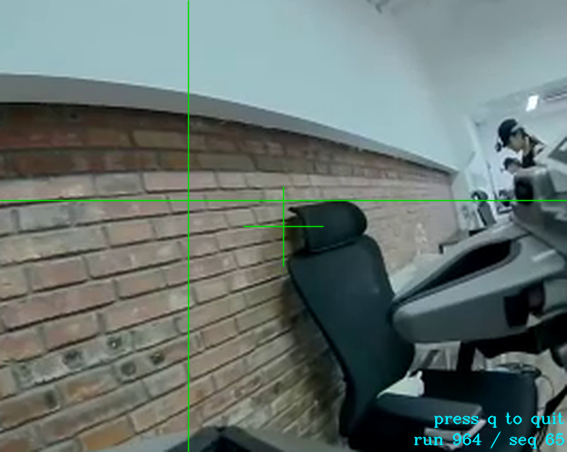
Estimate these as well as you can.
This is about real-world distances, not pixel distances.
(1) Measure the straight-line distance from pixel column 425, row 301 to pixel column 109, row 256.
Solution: I'd say 24.3 inches.
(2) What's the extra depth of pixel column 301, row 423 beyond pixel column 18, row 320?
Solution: Roughly 21.3 inches.
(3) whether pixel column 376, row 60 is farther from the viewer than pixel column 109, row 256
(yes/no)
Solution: yes
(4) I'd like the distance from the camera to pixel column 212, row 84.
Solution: Around 30.1 inches.
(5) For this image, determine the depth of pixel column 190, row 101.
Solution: I'd say 29.3 inches.
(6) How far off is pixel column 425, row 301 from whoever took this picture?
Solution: It's 7.4 inches away.
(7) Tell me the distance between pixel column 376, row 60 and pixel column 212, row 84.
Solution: Around 62.0 inches.
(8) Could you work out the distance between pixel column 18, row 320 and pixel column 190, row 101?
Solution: Close to 24.5 inches.
